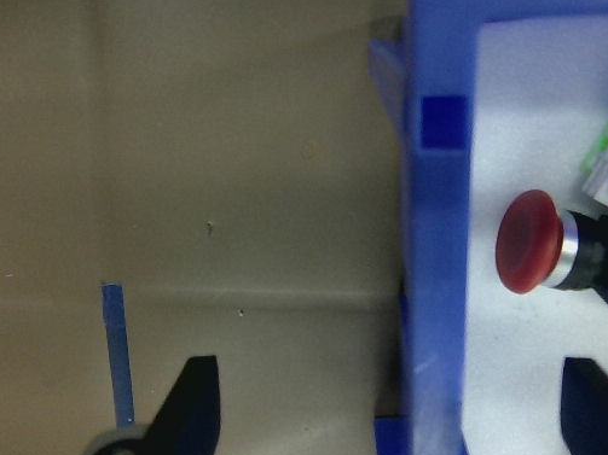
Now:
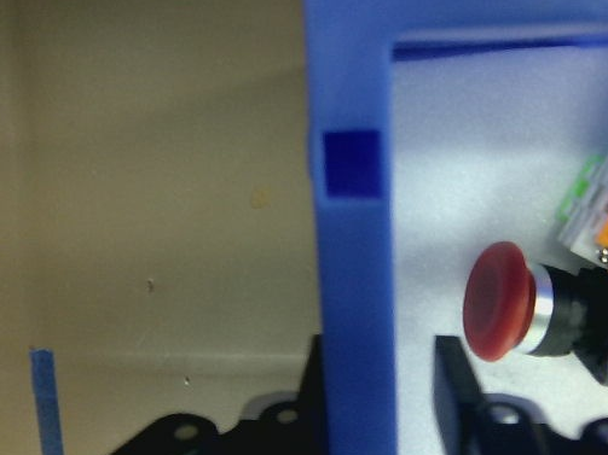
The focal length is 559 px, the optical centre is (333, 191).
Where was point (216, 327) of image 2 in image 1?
[268, 266]
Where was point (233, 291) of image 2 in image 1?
[284, 233]
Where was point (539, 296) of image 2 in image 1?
[566, 238]
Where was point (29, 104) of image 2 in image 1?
[101, 61]
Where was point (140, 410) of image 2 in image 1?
[199, 339]
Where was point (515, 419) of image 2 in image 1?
on the gripper
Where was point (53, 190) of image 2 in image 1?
[123, 140]
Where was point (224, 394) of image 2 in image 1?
[274, 325]
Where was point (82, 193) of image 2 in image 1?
[149, 144]
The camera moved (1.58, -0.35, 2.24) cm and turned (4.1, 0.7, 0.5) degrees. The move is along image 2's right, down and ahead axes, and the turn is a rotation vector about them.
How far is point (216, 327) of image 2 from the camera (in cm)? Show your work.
In image 1: (268, 266)
Lens distortion: small
Corrected for the turn = (268, 266) rotated by (-4.1, -0.7, -0.5) degrees = (261, 308)
Parallax in x = 261 - 216 = 45 px
Pixels from centre = 261 - 333 = -72 px
Depth = (focal length * move right - pixels from centre * move ahead) / parallax = (559 * 1.58 - (-72) * 2.24) / 45 = (883.22 - (-161.28)) / 45 = 1044.5 / 45 = 23.2 cm
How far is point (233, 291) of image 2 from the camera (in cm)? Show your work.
In image 1: (284, 233)
Lens distortion: small
Corrected for the turn = (284, 233) rotated by (-4.1, -0.7, -0.5) degrees = (277, 274)
Parallax in x = 277 - 233 = 44 px
Pixels from centre = 277 - 333 = -56 px
Depth = (focal length * move right - pixels from centre * move ahead) / parallax = (559 * 1.58 - (-56) * 2.24) / 44 = (883.22 - (-125.44)) / 44 = 1008.66 / 44 = 22.9 cm
